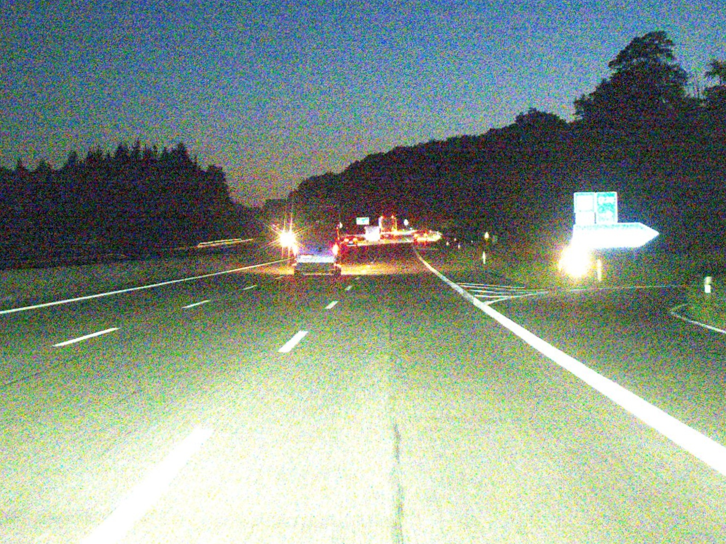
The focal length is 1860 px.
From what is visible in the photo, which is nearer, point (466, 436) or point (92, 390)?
point (466, 436)

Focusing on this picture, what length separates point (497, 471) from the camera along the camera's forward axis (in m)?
12.7

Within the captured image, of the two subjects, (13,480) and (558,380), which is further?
(558,380)

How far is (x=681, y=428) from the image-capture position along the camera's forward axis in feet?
51.6

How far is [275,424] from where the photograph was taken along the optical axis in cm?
1595

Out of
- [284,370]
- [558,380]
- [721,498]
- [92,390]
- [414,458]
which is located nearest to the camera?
[721,498]

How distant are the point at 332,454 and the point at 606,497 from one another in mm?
2852

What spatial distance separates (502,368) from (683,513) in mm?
12677

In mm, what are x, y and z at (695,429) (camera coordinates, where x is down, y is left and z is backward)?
(1327, -2818, -15700)

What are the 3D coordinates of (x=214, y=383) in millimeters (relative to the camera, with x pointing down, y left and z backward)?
(1223, 1642, -20529)

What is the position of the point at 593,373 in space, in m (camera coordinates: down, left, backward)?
(1.23, -2.81, -22.63)

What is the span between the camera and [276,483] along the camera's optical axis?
39.1ft

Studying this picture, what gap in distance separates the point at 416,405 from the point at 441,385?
7.14 feet

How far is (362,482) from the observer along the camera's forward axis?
12.0m

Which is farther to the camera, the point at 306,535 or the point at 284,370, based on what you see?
the point at 284,370

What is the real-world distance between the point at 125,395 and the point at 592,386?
531 centimetres

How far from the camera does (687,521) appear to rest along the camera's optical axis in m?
10.4

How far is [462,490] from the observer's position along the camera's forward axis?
38.3ft

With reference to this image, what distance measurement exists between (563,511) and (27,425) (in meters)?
6.43

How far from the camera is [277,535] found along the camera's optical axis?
389 inches

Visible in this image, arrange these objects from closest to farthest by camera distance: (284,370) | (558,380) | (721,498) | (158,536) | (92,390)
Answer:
(158,536) → (721,498) → (92,390) → (558,380) → (284,370)

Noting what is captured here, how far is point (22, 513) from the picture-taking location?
34.6 ft

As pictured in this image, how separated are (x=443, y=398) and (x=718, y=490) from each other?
7.14 m
